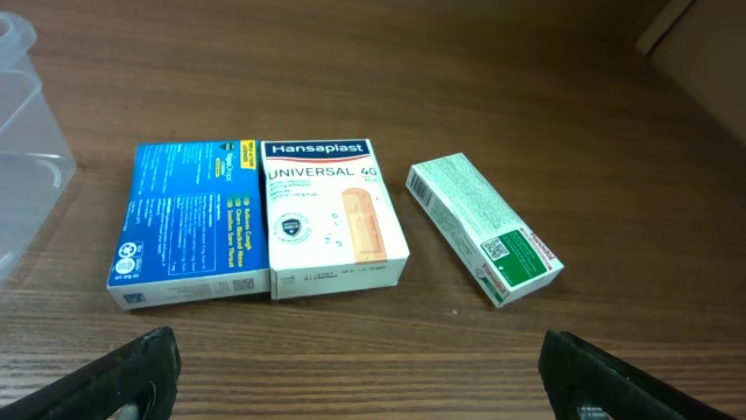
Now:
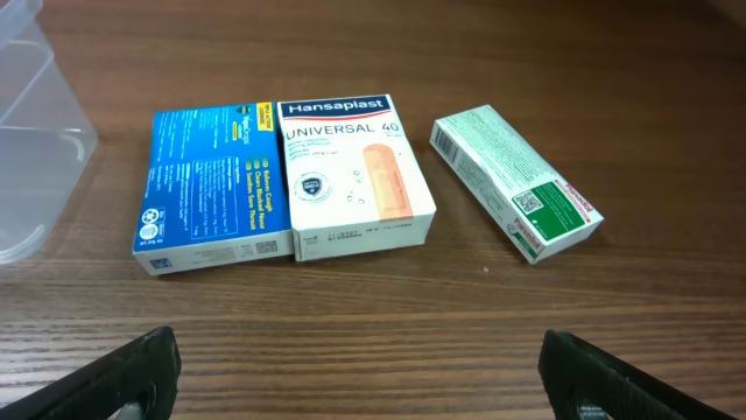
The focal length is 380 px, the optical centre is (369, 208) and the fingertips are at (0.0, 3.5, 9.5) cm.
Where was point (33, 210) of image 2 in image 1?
[6, 236]
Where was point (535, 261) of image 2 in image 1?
[501, 305]
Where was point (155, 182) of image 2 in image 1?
[135, 215]
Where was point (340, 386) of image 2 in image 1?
out of view
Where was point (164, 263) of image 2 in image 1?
[138, 297]
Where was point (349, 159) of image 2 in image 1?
[328, 201]
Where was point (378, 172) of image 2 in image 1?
[355, 215]
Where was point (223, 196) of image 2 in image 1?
[203, 233]
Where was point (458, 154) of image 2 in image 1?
[432, 199]
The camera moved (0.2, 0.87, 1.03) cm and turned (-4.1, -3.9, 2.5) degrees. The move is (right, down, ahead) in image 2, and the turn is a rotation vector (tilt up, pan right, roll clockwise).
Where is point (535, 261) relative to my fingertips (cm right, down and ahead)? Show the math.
In image 1: (501, 305)
Lens distortion: small
With the camera's turn undone = (501, 305) rotated by (4.1, 3.9, -2.5) degrees = (532, 272)
Disparity in y = 272 − 261 = 11 px
Pixels from centre = 272 − 208 = 64 px
Depth = (focal length × move down − pixels from centre × move ahead) / disparity = (380 × 0.87 − 64 × 1.03) / 11 = (330.6 − 65.92) / 11 = 264.68 / 11 = 24.1 cm
Right of the camera = (x − centre x) × depth / focal length = (535 − 369) × 24.1 / 380 = 10.5 cm
Down from the camera = (y − centre y) × depth / focal length = (261 − 208) × 24.1 / 380 = 3.4 cm
Offset = (right, down, depth) − fingertips = (10.5, 3.4, 24.1) − (0.0, 3.5, 9.5) = (10.5, -0.1, 14.6) cm
Would the fingertips close on that exact spot? no
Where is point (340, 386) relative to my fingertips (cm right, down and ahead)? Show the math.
In image 1: out of view, so can't triangulate
Estimated depth ≈ 19.0 cm
Right of the camera = (x − centre x) × depth / focal length = (340 − 369) × 19.0 / 380 = -1.4 cm
Down from the camera = (y − centre y) × depth / focal length = (386 − 208) × 19.0 / 380 = 8.9 cm
Offset = (right, down, depth) − fingertips = (-1.4, 8.9, 19.0) − (0.0, 3.5, 9.5) = (-1.4, 5.4, 9.5) cm
Would the fingertips close on that exact spot? no
